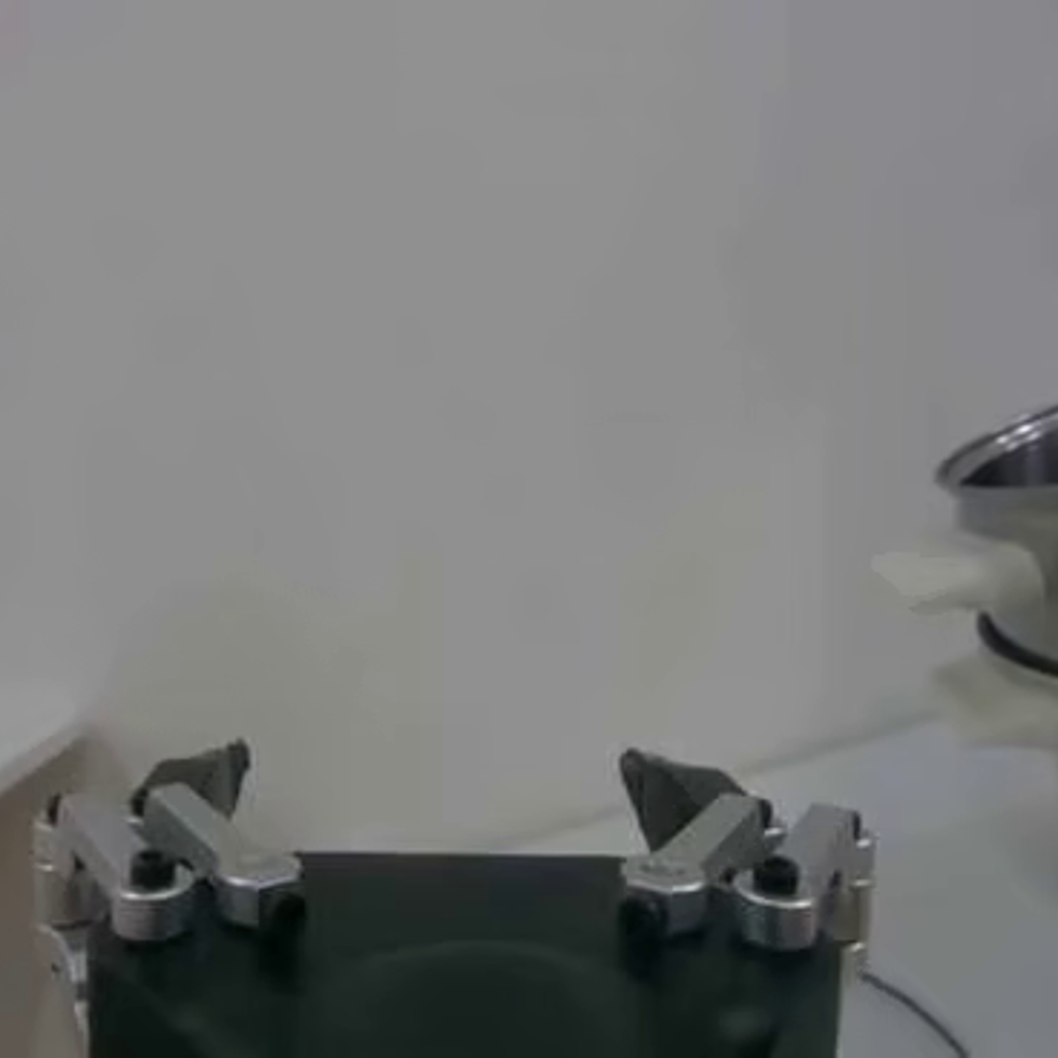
Q: In the real world, how long is the handle at (x=967, y=570)? A rough figure will do.
A: 6 centimetres
